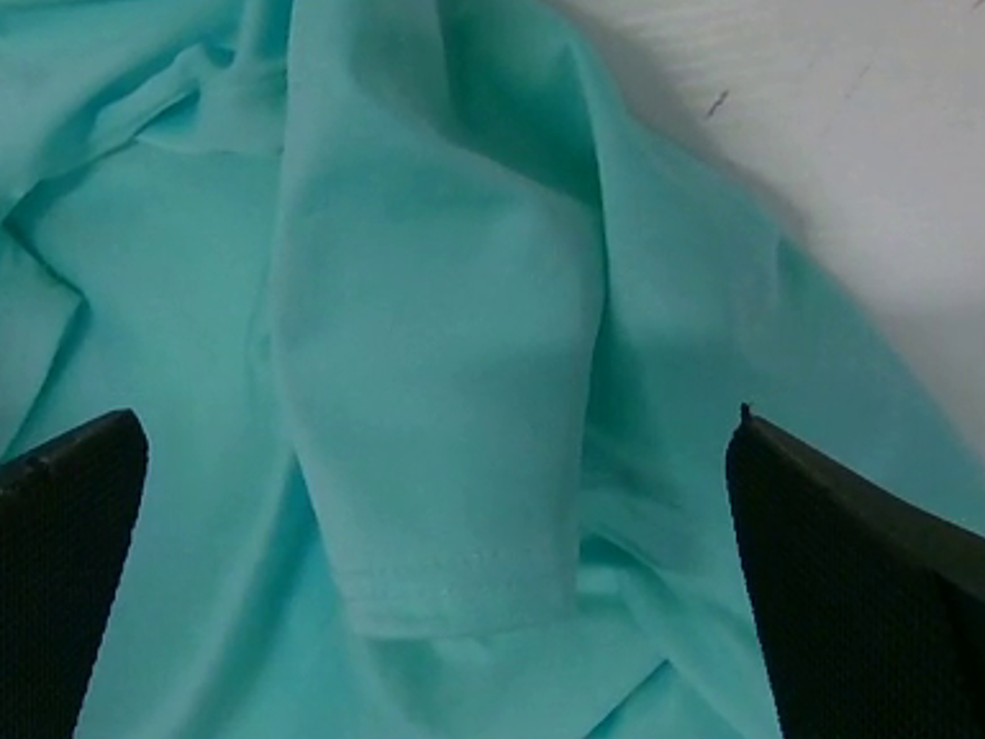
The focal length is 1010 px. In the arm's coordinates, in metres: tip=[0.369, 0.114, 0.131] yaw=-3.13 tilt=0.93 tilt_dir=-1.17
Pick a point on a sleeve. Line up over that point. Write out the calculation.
Sleeve: at (427, 445)
Where the gripper would land: (579, 394)
Offset right in the image: about -0.029 m
Offset up in the image: about -0.011 m
Image right, in the arm's axes = (cos(yaw), sin(yaw)) = (cos(-3.13), sin(-3.13)) = (-1.000, -0.012)
Image up, in the arm's axes = (-sin(yaw), cos(yaw)) = (0.012, -1.000)
Move = offset right * image right + offset up * image up = -0.029 * (-1.000, -0.012) + (-0.011) * (0.012, -1.000) = (0.029, 0.011) m
New position = tip + move = (0.369, 0.114) + (0.029, 0.011) = (0.398, 0.125) m
Distance to move = sqrt(0.029^2 + 0.011^2) = 0.031 m
Already lined up (within 0.02 m)? 0.031 >= 0.02, so no
